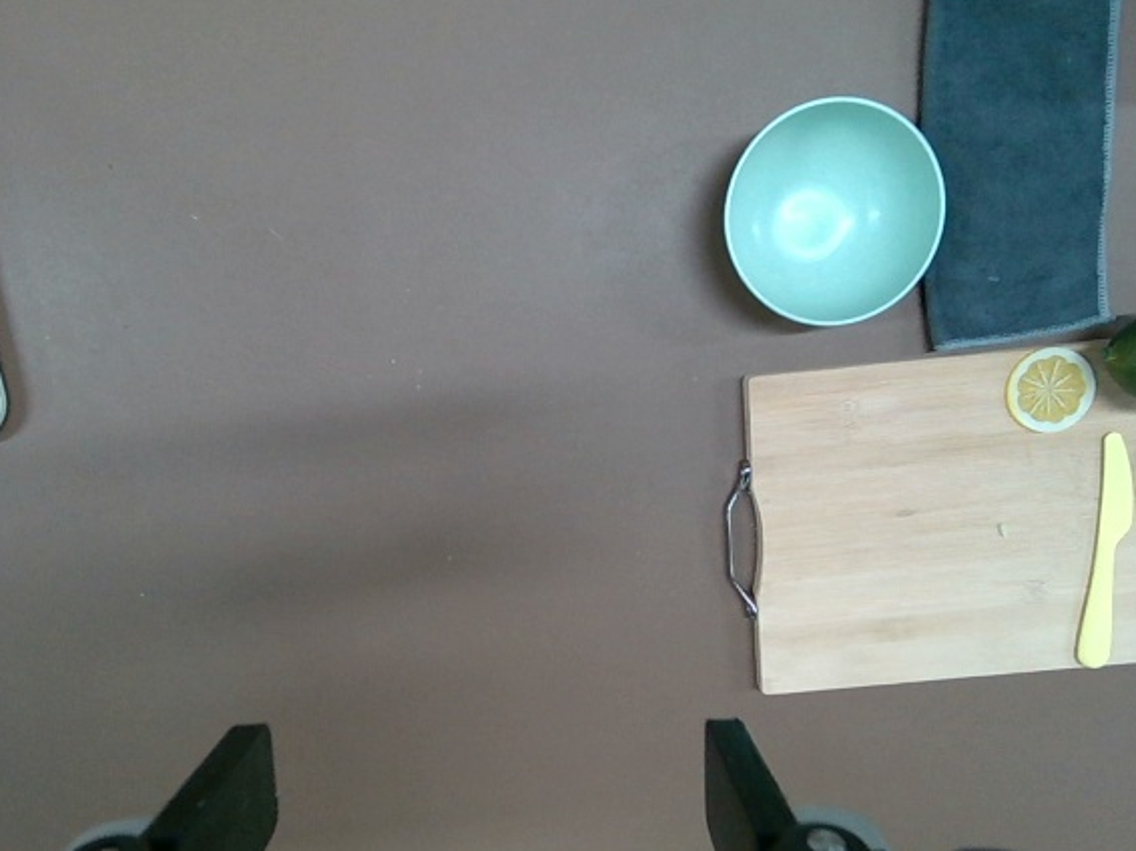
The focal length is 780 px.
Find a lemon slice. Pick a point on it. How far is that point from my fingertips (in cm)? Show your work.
Where the fingertips would meet: at (491, 737), depth ≈ 16.4 cm
Lemon slice: at (1052, 380), depth ≈ 52.2 cm
Forward = object depth - fingertip depth = 52.2 - 16.4 = 35.8 cm
Right of the fingertips ≈ 35.6 cm
Down from the fingertips ≈ -11.0 cm
Distance = √(forward² + right² + down²) = √(35.8² + 35.6² + (-11.0)²) = 51.7 cm
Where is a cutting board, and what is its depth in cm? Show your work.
Pixel: (928, 526)
Opposite edges: (953, 356), (978, 674)
Size in the image = √((978 - 953)² + (674 - 356)²) = 319 px
True size ≈ 23.5 cm
Depth = focal length · true size / size in the image = 780 · 23.5 / 319 = 57.5 cm
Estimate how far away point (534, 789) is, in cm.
59.9
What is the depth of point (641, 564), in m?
0.565
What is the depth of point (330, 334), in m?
0.536
